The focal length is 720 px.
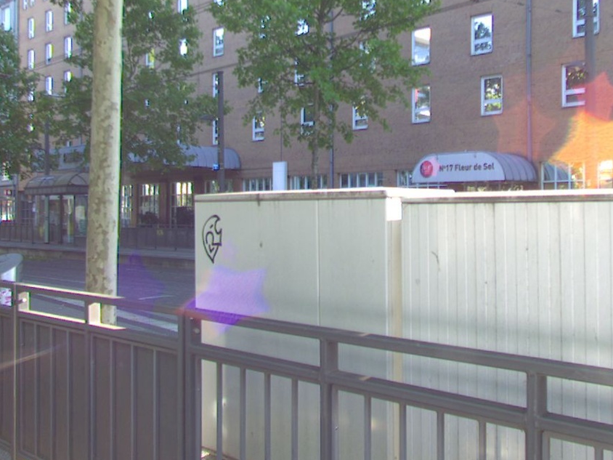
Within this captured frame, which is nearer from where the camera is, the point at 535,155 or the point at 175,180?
the point at 535,155

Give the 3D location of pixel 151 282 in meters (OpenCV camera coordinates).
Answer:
(-3.88, 1.26, 18.29)

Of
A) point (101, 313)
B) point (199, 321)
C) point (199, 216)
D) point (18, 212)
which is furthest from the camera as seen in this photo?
point (18, 212)

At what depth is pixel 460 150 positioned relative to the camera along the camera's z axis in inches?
1304

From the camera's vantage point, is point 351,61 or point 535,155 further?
point 535,155

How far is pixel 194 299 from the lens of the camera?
556 inches

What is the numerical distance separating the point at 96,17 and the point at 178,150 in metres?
25.5

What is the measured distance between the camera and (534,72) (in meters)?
30.4

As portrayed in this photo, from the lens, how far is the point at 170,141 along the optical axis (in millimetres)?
32244

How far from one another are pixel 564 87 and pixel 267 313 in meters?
22.1

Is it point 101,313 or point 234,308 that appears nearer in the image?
point 101,313

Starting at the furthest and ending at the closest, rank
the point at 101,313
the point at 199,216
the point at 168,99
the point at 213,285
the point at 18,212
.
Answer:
1. the point at 18,212
2. the point at 168,99
3. the point at 213,285
4. the point at 101,313
5. the point at 199,216

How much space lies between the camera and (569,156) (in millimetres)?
29390

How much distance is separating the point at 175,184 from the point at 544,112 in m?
26.8

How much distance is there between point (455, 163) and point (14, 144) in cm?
2298

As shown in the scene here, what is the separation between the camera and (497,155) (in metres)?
29.3

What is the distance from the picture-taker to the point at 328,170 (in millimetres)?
38813

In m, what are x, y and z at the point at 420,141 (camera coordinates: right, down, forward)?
(5.48, -4.14, 34.58)

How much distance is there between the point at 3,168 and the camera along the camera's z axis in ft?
127

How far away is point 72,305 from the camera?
36.5 feet

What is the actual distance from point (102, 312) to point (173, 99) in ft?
60.2

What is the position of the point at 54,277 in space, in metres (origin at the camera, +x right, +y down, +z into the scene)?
(-6.84, 1.25, 19.93)

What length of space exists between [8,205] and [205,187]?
230ft
